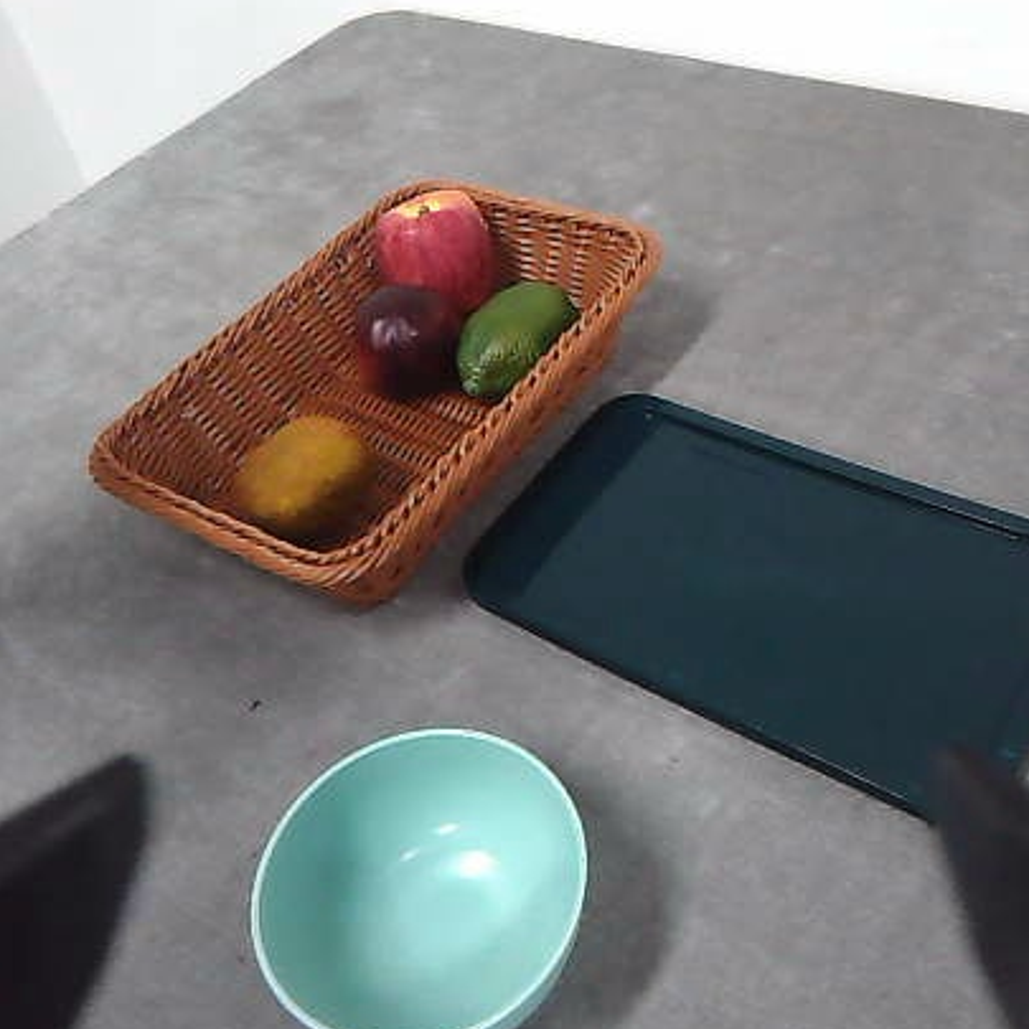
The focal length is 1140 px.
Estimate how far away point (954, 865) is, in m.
0.118
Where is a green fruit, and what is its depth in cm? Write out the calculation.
Position in the image: (514, 334)
Edge pixels: (461, 383), (556, 288)
Size in the image = √((556 − 461)² + (383 − 288)²) = 134 px
True size ≈ 7.3 cm
Depth = focal length × true size / size in the image = 1140 × 7.3 / 134 = 62.1 cm
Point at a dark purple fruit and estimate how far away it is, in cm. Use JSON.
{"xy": [402, 334], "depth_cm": 61.4}
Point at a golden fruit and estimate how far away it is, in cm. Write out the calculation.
Position in the image: (306, 473)
Edge pixels: (261, 442), (349, 507)
Size in the image = √((349 − 261)² + (507 − 442)²) = 109 px
True size ≈ 5.4 cm
Depth = focal length × true size / size in the image = 1140 × 5.4 / 109 = 56.5 cm
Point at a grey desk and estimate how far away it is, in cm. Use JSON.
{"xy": [16, 542], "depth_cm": 63.5}
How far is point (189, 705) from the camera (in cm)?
54.1
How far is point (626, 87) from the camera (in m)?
0.886
